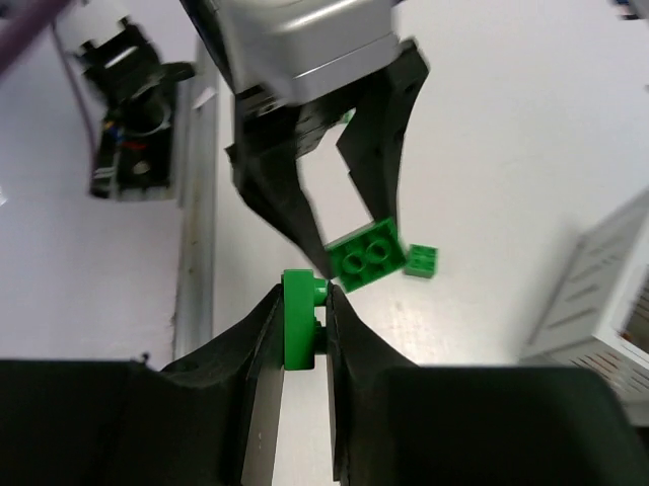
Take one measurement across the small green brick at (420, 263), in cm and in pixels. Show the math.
Real span: about 3.6 cm
Edge pixels: (418, 277), (424, 246)
Span in pixels = sqrt((424 - 418)^2 + (277 - 246)^2) = 32 px
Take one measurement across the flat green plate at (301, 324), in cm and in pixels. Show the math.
Real span: about 3.1 cm
Edge pixels: (304, 269), (304, 370)
Span in pixels = 370 - 269 = 101 px
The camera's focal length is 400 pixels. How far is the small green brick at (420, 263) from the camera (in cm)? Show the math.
Distance = focal length * real span / span in pixels = 400 * 3.6 / 32 = 45.0 cm
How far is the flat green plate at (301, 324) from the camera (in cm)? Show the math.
Distance = focal length * real span / span in pixels = 400 * 3.1 / 101 = 12.3 cm
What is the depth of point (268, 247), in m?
0.482
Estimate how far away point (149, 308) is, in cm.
44.6
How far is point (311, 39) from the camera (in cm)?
11.3
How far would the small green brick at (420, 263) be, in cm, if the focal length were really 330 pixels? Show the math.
Distance = focal length * real span / span in pixels = 330 * 3.6 / 32 = 37.1 cm
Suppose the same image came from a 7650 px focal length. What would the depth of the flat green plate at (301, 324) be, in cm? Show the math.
Distance = focal length * real span / span in pixels = 7650 * 3.1 / 101 = 234.8 cm
